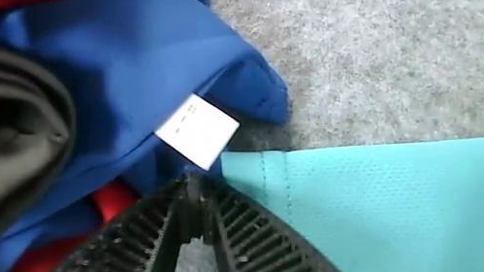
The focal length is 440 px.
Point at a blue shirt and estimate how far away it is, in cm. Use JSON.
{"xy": [111, 48], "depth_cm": 11.5}
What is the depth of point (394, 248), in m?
0.123
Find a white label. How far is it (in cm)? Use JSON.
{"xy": [197, 132], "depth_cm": 10.8}
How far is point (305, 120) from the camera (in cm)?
14.8
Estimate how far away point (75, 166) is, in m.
0.106
